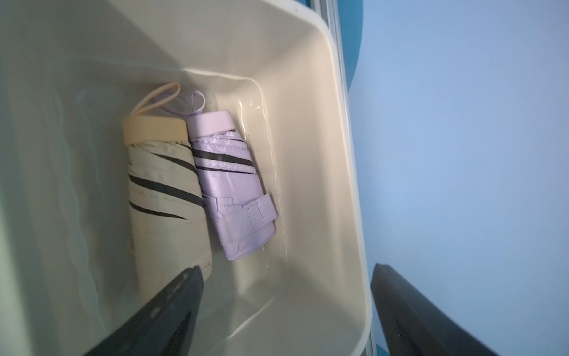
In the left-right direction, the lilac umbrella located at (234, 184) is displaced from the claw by 0.053 m to the left.
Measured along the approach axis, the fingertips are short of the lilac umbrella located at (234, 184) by 0.115 m.
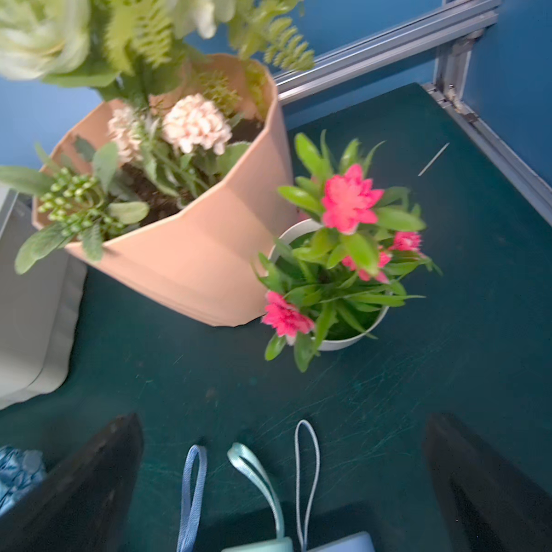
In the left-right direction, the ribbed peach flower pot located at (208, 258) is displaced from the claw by 0.051 m to the left.
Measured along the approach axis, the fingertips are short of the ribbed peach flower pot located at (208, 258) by 0.137 m.
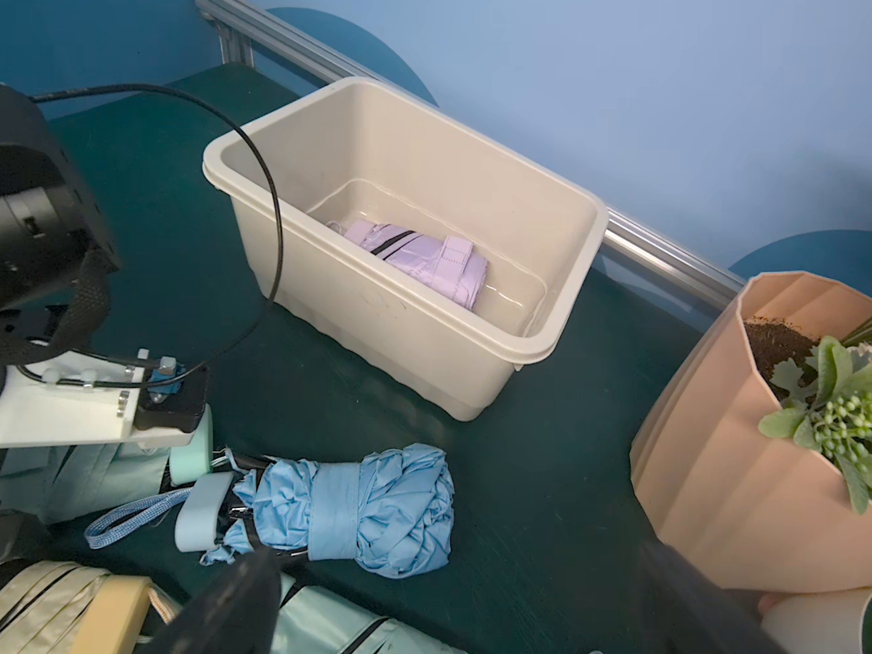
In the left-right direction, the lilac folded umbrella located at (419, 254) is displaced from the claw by 0.036 m to the left.
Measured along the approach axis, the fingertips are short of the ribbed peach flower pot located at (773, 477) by 0.141 m.
